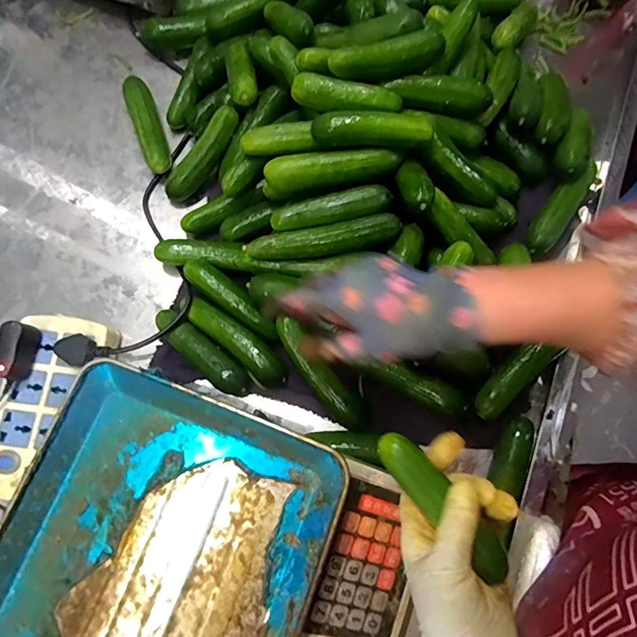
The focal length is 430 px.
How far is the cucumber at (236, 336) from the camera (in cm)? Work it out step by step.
Opposite edges: (192, 301), (283, 382)
Actual size ≈ 13.0 cm
Size in pixels = √((283 - 192)² + (382 - 301)²) = 122 px
Depth = focal length × actual size / size in pixels = 430 × 13.0 / 122 = 45.8 cm
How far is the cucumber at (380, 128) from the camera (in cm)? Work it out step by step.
Opposite edges: (311, 128), (434, 130)
Actual size ≈ 12.0 cm
Size in pixels = √((434 - 311)² + (130 - 128)²) = 123 px
Depth = focal length × actual size / size in pixels = 430 × 12.0 / 123 = 42.0 cm
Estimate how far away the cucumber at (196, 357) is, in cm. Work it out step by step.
Opposite edges: (157, 314), (246, 393)
Actual size ≈ 12.6 cm
Size in pixels = √((246 - 157)² + (393 - 314)²) = 119 px
Depth = focal length × actual size / size in pixels = 430 × 12.6 / 119 = 45.5 cm
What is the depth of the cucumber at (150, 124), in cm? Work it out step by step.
Opposite edges: (130, 75), (163, 174)
Actual size ≈ 12.8 cm
Size in pixels = √((163 - 130)² + (174 - 75)²) = 104 px
Depth = focal length × actual size / size in pixels = 430 × 12.8 / 104 = 52.9 cm
